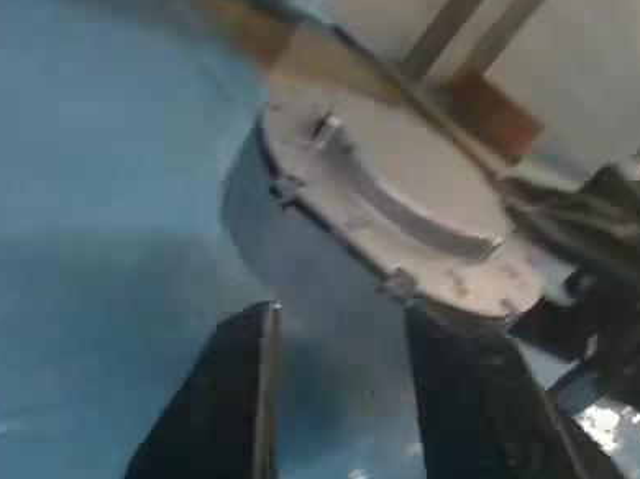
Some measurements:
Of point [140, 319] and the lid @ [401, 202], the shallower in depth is the lid @ [401, 202].
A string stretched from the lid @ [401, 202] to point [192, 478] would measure 11.6 cm.
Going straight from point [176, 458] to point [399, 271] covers 9.8 cm.
